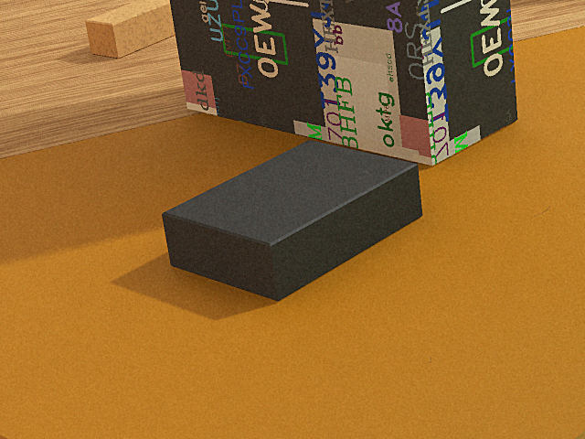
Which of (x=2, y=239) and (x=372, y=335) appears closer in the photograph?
(x=372, y=335)

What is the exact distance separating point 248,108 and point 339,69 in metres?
0.072

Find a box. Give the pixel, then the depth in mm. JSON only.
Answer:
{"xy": [292, 218], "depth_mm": 530}

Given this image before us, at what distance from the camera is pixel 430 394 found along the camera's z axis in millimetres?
450

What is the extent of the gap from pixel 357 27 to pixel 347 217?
0.116 meters

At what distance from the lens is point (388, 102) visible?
0.625 meters

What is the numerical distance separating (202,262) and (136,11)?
0.332 m

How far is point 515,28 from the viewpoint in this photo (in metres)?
0.788

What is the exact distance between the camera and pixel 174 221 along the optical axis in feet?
1.796

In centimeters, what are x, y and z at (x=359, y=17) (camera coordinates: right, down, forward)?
(2.9, -8.8, 61.8)

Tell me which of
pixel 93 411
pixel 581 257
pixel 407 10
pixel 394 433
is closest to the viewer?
pixel 394 433

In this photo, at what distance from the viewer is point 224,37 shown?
688 mm

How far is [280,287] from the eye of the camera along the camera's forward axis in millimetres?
520

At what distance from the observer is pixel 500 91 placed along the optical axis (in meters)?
0.644

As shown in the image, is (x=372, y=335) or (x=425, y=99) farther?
(x=425, y=99)

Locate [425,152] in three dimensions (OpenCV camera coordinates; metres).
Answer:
(0.058, -0.029, 0.620)

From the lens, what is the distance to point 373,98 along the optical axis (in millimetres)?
630

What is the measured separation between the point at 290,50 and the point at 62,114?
0.503 feet
